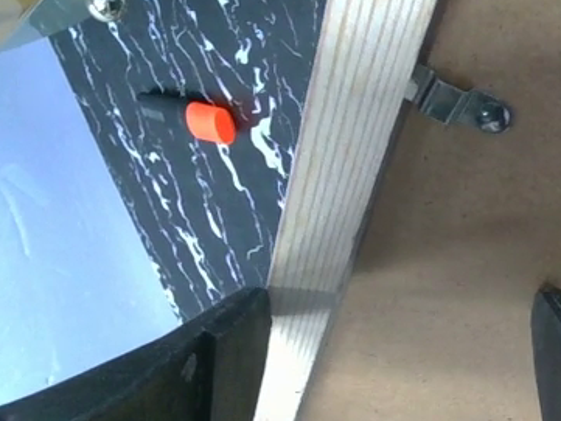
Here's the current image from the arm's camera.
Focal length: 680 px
**is the surface at (75,356) nearer to camera compared to the surface at (359,316)
(Y/N)**
N

**Let me know the depth of the surface at (369,104).**
About 0.124m

**Range to the surface at (168,354)?**
About 0.106m

